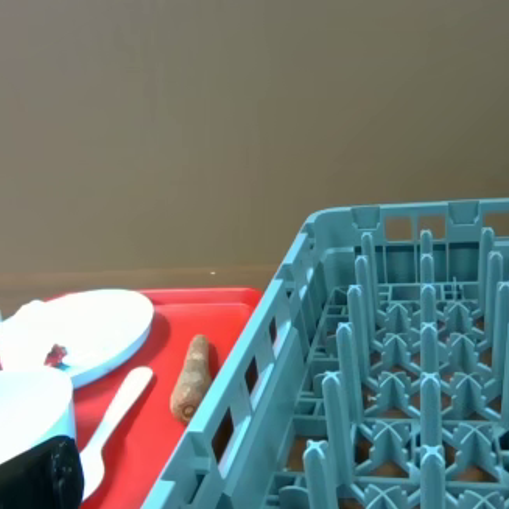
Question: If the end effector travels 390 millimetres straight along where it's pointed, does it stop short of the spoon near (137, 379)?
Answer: no

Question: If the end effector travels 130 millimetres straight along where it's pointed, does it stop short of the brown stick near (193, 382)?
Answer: yes

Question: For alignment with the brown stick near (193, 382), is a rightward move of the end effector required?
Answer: no

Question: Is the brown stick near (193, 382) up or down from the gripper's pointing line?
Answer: down

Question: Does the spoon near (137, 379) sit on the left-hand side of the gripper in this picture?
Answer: yes

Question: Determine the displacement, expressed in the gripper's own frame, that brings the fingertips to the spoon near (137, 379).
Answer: left by 163 millimetres / down by 192 millimetres / forward by 290 millimetres

